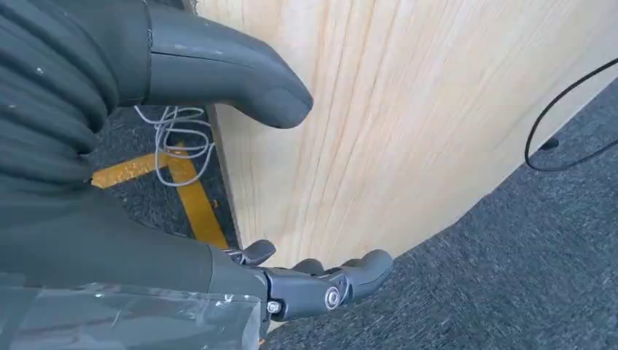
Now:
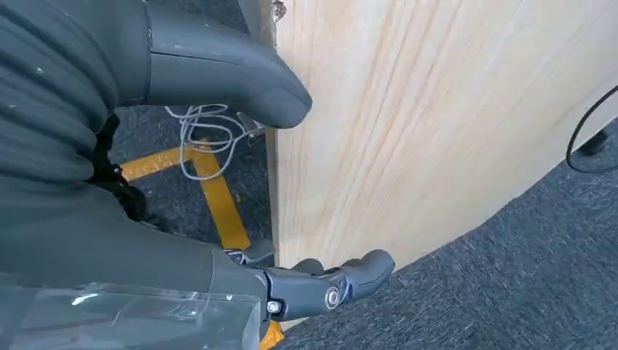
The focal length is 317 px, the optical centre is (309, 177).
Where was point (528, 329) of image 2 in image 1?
[501, 321]
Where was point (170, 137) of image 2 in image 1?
[144, 143]
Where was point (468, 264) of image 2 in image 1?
[444, 261]
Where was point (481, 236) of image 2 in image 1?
[456, 233]
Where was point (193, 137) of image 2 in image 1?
[168, 143]
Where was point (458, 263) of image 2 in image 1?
[434, 260]
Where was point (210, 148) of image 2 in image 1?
[186, 153]
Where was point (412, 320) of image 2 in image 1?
[391, 318]
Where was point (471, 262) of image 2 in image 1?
[446, 258]
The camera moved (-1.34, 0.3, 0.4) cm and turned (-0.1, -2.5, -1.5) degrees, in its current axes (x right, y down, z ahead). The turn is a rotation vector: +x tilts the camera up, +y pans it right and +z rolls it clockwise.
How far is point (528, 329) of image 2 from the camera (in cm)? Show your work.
Match in image 1: (501, 321)
Lens distortion: small
Without the rotation = (501, 321) rotated by (0.1, 2.5, 1.5) degrees = (516, 330)
Disparity in x = 516 - 528 = -12 px
Pixels from centre = 516 - 309 = 207 px
Depth = (focal length × move right - pixels from centre × move ahead) / disparity = (317 × (-1.34) - 207 × 0.4) / (-12) = (-424.78 - 82.8) / (-12) = -507.58 / (-12) = 42.3 cm
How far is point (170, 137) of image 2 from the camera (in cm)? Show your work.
Match in image 1: (144, 143)
Lens distortion: small
Without the rotation = (144, 143) rotated by (0.1, 2.5, 1.5) degrees = (162, 139)
Disparity in x = 162 - 170 = -8 px, too small to triangulate
Estimated depth ≈ 48.3 cm
